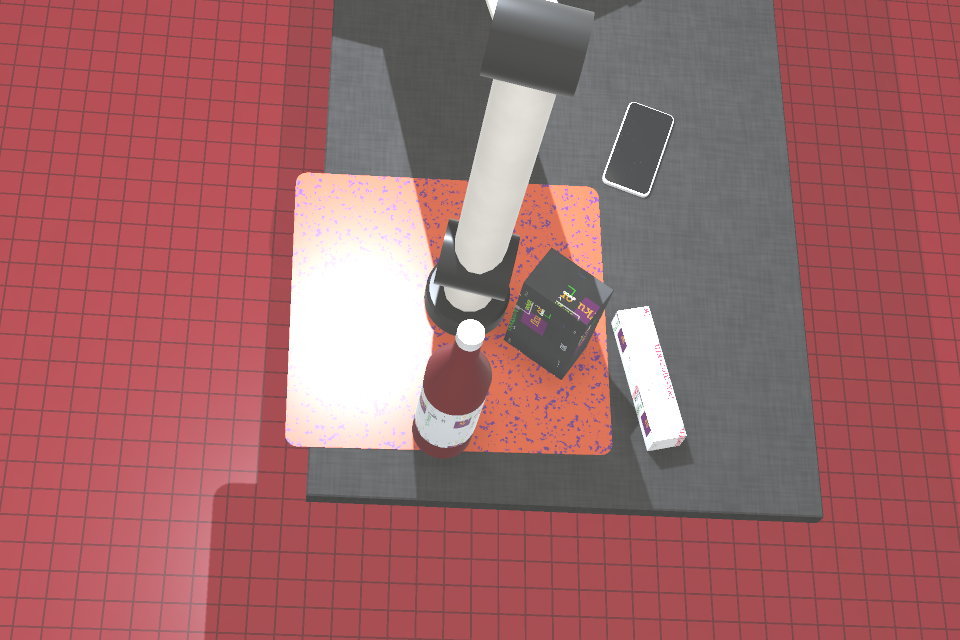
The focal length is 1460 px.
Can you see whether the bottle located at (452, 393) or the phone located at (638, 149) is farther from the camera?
The phone.
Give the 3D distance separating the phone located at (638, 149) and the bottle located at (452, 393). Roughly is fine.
~0.6 m.
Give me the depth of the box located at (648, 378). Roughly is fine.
~1.9 m.
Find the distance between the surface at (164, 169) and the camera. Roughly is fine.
~3.0 m.
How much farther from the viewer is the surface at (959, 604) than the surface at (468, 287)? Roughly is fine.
~1.0 m.
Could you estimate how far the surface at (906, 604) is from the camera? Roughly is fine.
~2.8 m.
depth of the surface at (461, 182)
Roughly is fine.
~2.0 m.
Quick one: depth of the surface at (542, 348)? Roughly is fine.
~1.8 m.
